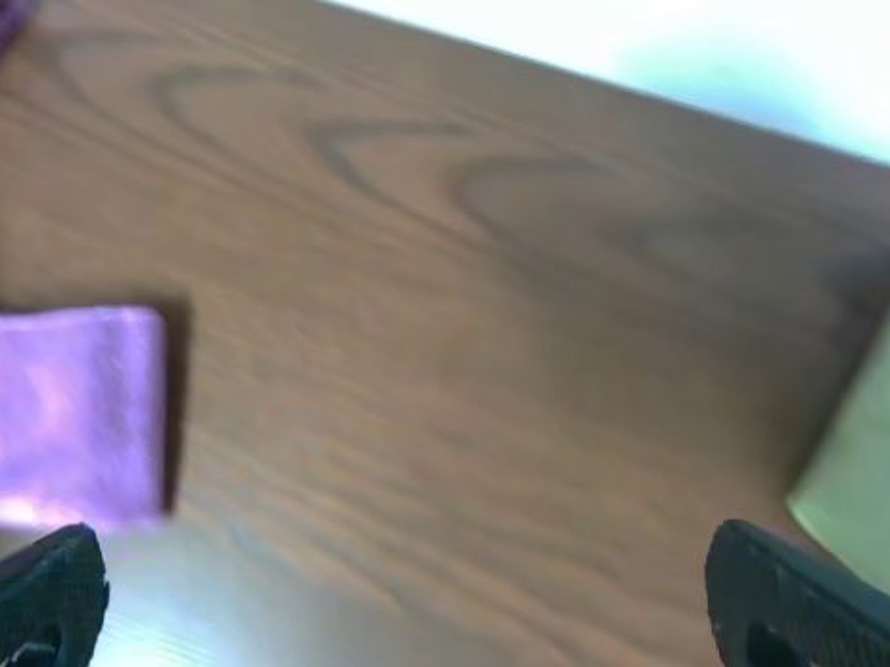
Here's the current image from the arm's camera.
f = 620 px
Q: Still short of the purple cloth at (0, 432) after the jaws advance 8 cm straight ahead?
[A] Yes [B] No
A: A
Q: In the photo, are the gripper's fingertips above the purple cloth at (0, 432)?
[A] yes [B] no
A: B
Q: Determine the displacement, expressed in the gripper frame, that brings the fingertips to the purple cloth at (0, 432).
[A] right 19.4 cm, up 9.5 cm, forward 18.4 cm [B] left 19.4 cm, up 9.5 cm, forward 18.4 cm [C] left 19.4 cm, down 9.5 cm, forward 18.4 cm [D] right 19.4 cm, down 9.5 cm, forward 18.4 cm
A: C
